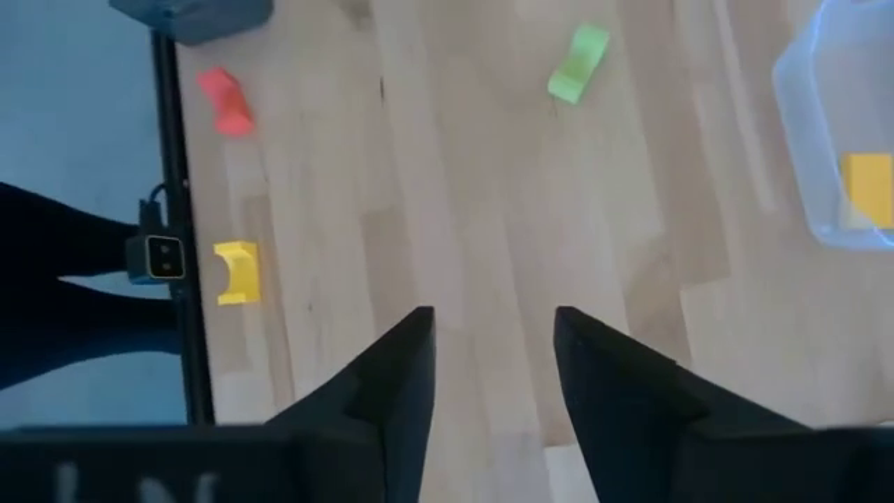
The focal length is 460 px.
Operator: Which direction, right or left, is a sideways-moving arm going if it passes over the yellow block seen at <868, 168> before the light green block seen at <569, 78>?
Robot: left
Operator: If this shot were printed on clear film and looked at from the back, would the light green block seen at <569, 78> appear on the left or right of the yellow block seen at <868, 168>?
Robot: right
